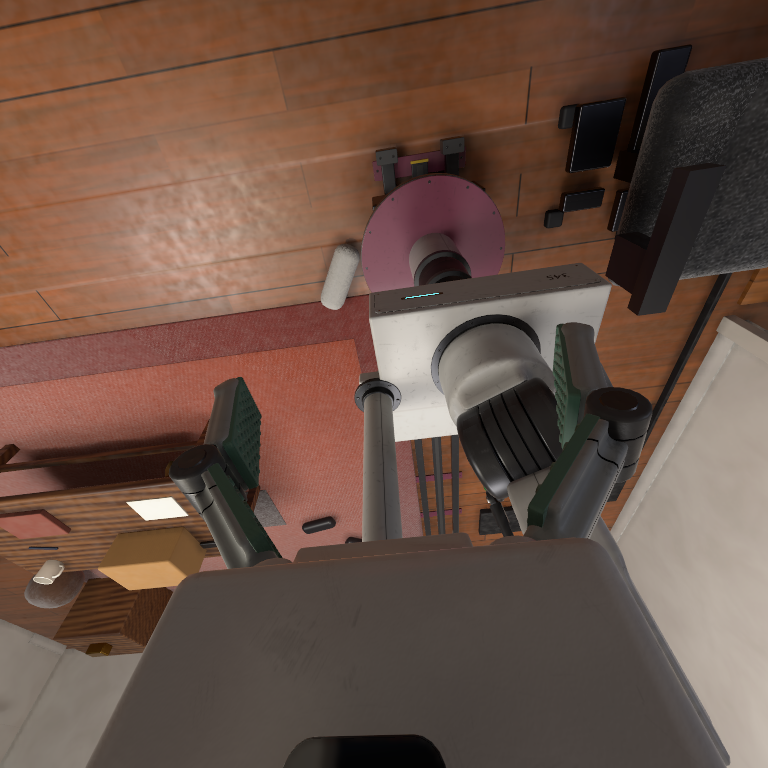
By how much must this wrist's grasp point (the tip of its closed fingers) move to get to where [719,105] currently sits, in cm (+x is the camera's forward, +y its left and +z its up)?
(54.0, -67.8, 56.2)

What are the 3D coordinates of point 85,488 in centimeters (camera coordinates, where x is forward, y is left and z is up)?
(156.7, 136.3, -47.7)

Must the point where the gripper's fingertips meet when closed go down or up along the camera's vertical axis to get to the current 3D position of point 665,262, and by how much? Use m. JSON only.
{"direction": "up", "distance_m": 0.241}

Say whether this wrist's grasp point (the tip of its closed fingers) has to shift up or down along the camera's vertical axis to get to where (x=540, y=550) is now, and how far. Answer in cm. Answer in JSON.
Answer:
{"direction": "down", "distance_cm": 3.1}

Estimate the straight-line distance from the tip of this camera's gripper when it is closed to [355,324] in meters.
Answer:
1.422

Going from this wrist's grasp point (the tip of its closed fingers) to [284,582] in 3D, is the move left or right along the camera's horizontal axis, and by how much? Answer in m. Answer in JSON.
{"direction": "left", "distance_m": 0.022}

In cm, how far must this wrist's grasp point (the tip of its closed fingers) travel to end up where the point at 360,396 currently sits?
49.2

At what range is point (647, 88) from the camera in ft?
3.367

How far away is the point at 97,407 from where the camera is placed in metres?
1.794

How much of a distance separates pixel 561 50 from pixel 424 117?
16.80 inches

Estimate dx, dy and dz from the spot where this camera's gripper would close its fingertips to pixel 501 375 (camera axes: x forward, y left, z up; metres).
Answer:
(0.322, -0.159, 0.007)

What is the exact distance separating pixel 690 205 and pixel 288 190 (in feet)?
3.734

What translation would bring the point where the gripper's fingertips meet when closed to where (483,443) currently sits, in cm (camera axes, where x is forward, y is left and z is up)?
(27.3, -12.0, -7.9)

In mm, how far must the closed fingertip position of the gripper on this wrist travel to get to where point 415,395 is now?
498

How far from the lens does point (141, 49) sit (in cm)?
98.7

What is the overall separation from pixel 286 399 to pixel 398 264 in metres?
0.993

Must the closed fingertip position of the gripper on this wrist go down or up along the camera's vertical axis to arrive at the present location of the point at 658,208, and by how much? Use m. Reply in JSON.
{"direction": "up", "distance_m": 0.413}

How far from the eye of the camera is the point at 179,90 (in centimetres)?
104.5

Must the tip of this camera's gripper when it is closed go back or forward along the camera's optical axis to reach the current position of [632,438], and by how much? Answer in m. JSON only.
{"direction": "back", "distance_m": 0.064}

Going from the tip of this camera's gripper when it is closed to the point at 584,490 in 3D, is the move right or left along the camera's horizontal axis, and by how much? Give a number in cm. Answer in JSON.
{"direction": "right", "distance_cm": 4.4}
